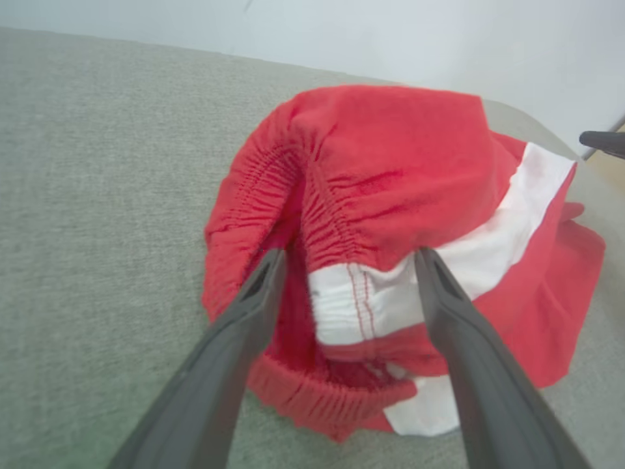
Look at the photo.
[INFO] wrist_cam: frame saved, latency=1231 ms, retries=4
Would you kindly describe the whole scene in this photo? A crumpled piece of red fabric with white bands lies on a plain grey-green surface. Two dark, blurry gripper fingers reach in from the bottom of the frame, in front of the fabric. A pale area runs along the top, and part of another dark object shows at the right edge.
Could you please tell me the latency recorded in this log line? The recorded latency is 1231 ms.
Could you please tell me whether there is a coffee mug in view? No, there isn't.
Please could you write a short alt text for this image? Two dark gripper fingers in front of a crumpled red and white cloth on a grey-green surface.
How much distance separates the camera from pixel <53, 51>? That's 222 mm.
